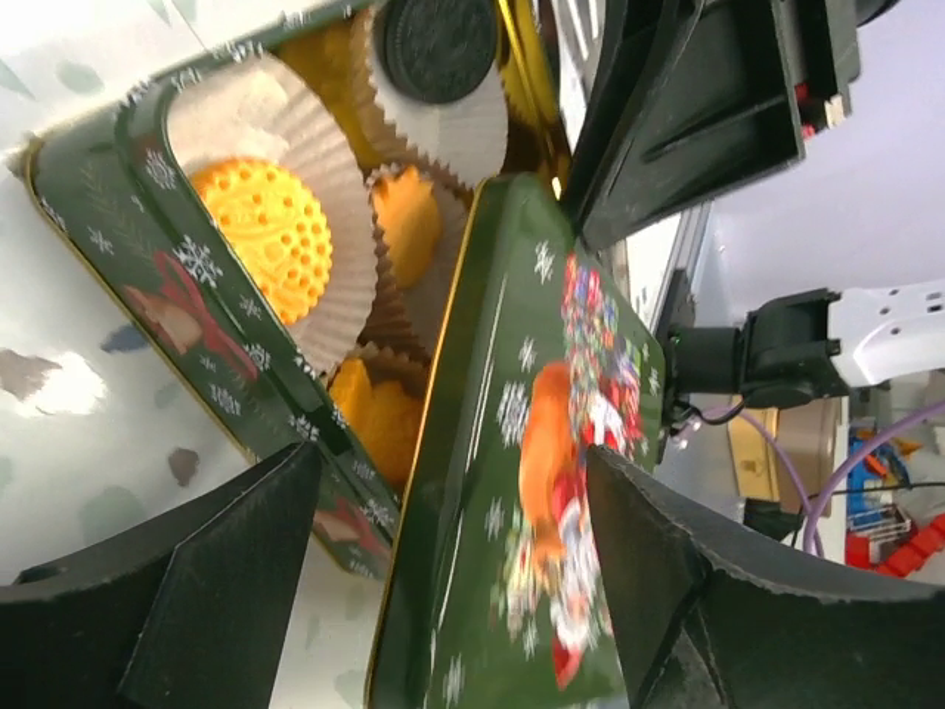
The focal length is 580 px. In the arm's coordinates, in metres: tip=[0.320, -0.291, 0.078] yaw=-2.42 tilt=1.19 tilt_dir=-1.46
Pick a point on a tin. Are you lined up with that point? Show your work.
Tin: at (155, 303)
Where the gripper would land if it went straight down: (450, 454)
Gap right in the picture ≈ -0.051 m
Gap up in the picture ≈ 0.036 m
Picture right, in the arm's axes = (cos(yaw), sin(yaw)) = (cos(-2.42), sin(-2.42)) = (-0.751, -0.661)
Picture up, in the arm's axes = (-sin(yaw), cos(yaw)) = (0.661, -0.751)
Move = gap right * picture right + gap up * picture up = -0.051 * (-0.751, -0.661) + 0.036 * (0.661, -0.751) = (0.062, 0.007) m
Goal = tip + move = (0.320, -0.291) + (0.062, 0.007) = (0.382, -0.284) m
Distance to move = sqrt(0.062^2 + 0.007^2) = 0.062 m
Lined up (within 0.02 m)? 0.062 >= 0.02, so no
